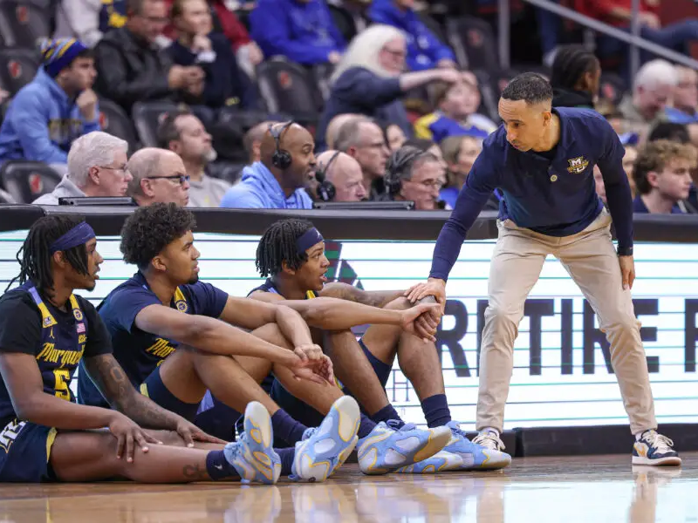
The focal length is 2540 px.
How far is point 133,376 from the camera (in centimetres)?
1093

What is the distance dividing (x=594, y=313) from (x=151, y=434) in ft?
12.9

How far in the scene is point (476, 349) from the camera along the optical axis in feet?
42.5

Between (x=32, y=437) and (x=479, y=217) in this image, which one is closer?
(x=32, y=437)

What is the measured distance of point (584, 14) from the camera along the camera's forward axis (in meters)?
26.3

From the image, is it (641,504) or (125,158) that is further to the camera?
(125,158)

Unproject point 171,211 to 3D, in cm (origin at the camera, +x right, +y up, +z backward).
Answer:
(-76, 21, -1086)

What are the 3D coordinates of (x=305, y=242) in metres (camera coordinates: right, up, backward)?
(-0.19, 0.08, -11.37)

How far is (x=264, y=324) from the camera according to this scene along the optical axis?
35.8 feet

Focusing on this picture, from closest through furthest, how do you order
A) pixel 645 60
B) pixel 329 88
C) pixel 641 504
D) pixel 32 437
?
1. pixel 641 504
2. pixel 32 437
3. pixel 329 88
4. pixel 645 60

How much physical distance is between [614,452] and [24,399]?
4482 mm

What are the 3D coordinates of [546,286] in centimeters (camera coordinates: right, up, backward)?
(103, -13, -1323)

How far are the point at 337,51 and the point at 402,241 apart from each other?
32.9ft

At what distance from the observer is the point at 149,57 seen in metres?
19.1

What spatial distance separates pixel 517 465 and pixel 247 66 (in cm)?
1029

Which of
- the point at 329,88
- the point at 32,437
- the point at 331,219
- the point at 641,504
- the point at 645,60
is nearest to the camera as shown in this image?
the point at 641,504

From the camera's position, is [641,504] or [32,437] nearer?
[641,504]

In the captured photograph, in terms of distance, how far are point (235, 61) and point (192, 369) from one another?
1006 centimetres

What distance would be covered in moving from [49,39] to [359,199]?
448 centimetres

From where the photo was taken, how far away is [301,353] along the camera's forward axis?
10.2 meters

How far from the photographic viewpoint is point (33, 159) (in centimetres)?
1608

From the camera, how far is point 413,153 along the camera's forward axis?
1510 centimetres

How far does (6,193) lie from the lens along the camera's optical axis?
1453 cm
